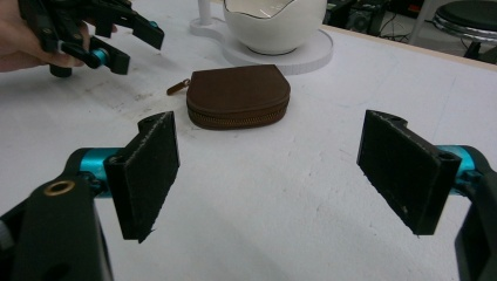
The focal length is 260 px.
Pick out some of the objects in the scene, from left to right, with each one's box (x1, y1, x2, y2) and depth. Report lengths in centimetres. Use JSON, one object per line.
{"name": "brown leather zipper wallet", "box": [168, 64, 291, 130], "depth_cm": 24.8}
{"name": "white round stand", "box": [190, 18, 333, 75], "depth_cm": 35.7}
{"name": "white ceramic bowl", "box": [224, 0, 327, 55], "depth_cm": 29.9}
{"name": "black round stool", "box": [433, 0, 497, 63], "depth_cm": 81.3}

